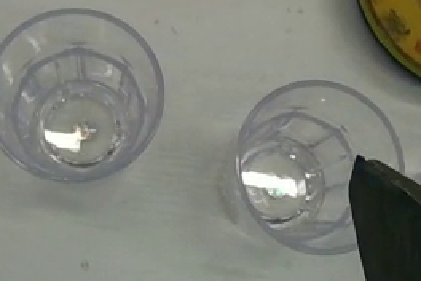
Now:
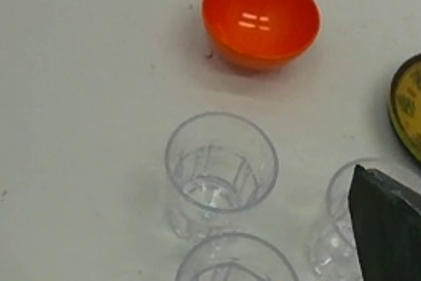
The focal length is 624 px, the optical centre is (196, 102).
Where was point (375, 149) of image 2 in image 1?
[331, 28]
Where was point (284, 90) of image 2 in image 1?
out of view
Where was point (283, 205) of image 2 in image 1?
[192, 117]
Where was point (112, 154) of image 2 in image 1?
out of view
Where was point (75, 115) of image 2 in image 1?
out of view
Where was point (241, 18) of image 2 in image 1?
out of view
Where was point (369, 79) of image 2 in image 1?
out of view
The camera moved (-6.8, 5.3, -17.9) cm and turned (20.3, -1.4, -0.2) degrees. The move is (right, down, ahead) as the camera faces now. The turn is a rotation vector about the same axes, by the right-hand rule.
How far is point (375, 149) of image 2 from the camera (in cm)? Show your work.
Match in image 1: (331, 28)
Lens distortion: small
Without the rotation = (331, 28) rotated by (-20.3, 1.4, 0.2) degrees = (350, 253)
Parallax in y = 253 - 149 = 104 px
Pixels from centre = 253 - 102 = 151 px
Depth = (focal length · move down - pixels from centre · move ahead) / parallax = (624 · 5.3 - 151 · (-17.9)) / 104 = (3307.2 - (-2702.9)) / 104 = 6010.1 / 104 = 57.8 cm
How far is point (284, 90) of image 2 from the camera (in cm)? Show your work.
Match in image 1: out of view, so can't triangulate
Depth by eye ≈ 60.3 cm
